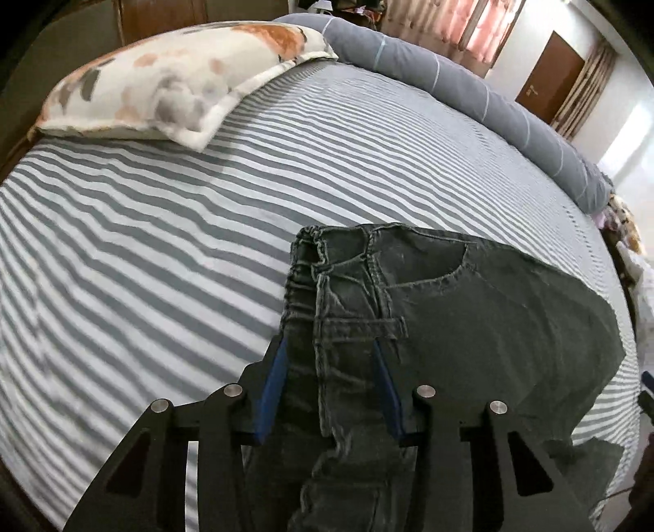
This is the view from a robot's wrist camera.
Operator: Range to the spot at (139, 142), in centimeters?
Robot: 19.4cm.
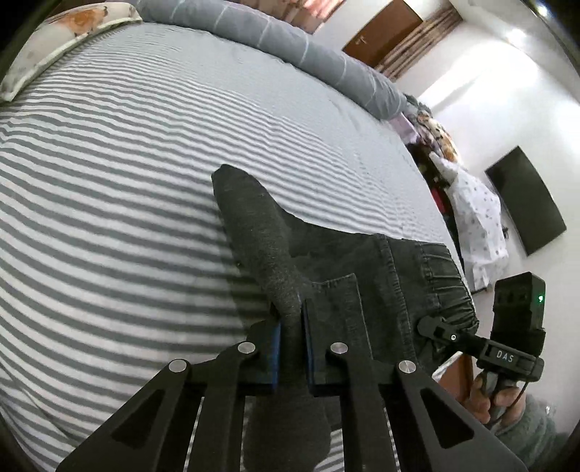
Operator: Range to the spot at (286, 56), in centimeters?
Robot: 68.0cm.
